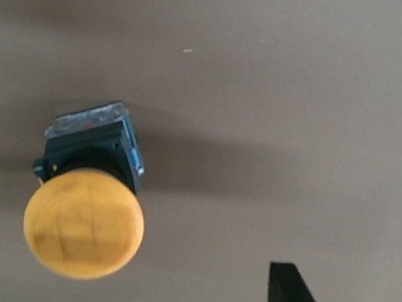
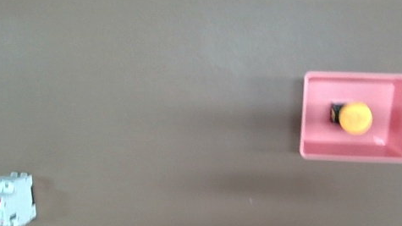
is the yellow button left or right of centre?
Right.
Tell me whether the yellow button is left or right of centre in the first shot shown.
Left.
